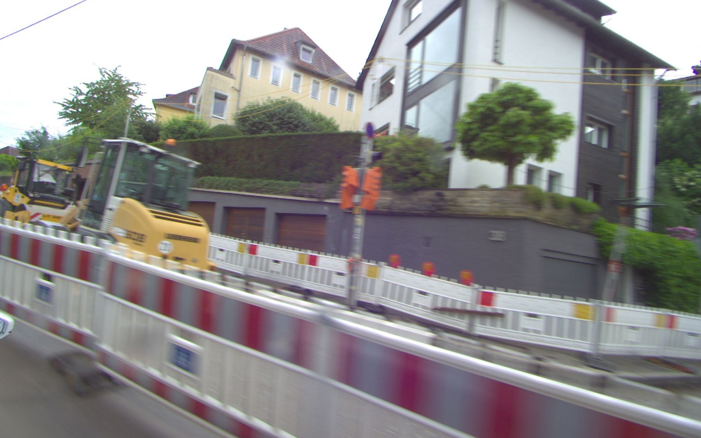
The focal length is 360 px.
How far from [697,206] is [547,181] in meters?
11.0

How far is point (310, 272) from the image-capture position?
31.2ft

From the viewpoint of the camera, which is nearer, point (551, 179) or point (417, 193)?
point (417, 193)

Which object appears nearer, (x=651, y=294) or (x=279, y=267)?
(x=279, y=267)

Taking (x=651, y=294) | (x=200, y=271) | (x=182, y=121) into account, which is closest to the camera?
(x=200, y=271)

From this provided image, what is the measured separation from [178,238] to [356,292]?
169 inches

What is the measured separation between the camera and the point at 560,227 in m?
8.95

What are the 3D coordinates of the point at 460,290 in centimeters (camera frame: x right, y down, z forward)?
(232, 126, 769)

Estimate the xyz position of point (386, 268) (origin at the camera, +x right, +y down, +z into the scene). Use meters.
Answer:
(0.82, 0.90, 8.52)

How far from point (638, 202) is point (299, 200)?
14.4m

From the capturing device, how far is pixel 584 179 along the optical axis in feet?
46.1

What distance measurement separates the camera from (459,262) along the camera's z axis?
8987 mm

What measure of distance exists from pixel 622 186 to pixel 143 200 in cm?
1810

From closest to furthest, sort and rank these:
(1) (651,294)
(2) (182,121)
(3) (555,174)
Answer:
(1) (651,294), (3) (555,174), (2) (182,121)

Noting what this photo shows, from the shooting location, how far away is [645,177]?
15.8m

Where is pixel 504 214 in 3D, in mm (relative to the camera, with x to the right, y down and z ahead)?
(3711, -336, 8799)

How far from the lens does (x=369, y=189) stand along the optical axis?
27.8 feet

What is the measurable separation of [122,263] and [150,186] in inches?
51.4

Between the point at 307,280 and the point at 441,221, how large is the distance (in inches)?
151

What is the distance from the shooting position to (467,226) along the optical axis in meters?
9.06

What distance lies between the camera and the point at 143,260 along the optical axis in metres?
5.29

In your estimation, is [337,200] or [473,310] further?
[337,200]

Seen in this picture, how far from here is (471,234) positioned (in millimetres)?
8972
